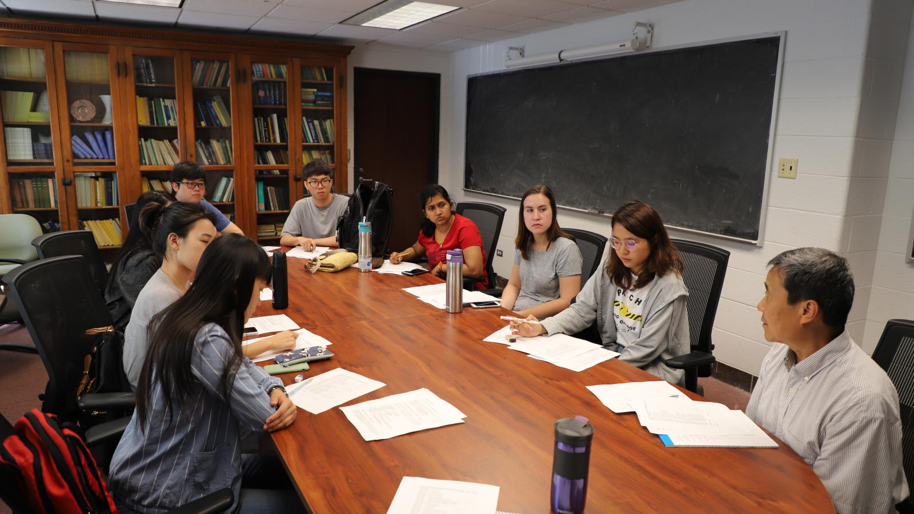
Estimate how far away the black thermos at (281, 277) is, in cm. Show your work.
Opposite edges: (278, 251), (280, 309)
True size parallel to the image plane ≈ 25.2 cm
Apparent size = √((280 − 278)² + (309 − 251)²) = 58 px
Focal length ≈ 600 px
Distance from the camera = focal length × true size / apparent size = 600 × 25.2 / 58 = 260.7 cm
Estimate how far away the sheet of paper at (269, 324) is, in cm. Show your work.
Opposite edges: (244, 334), (300, 328)
True size parallel to the image plane ≈ 21.7 cm
Apparent size = √((300 − 244)² + (334 − 328)²) = 56 px
Distance from the camera = focal length × true size / apparent size = 600 × 21.7 / 56 = 232.5 cm
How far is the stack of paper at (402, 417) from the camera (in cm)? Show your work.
Opposite edges: (339, 408), (466, 417)
True size parallel to the image plane ≈ 33.1 cm
Apparent size = √((466 − 339)² + (417 − 408)²) = 127 px
Distance from the camera = focal length × true size / apparent size = 600 × 33.1 / 127 = 156.4 cm
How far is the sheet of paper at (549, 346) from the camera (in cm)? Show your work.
Opposite edges: (509, 348), (600, 346)
True size parallel to the image plane ≈ 32.3 cm
Apparent size = √((600 − 509)² + (348 − 346)²) = 91 px
Distance from the camera = focal length × true size / apparent size = 600 × 32.3 / 91 = 213.0 cm
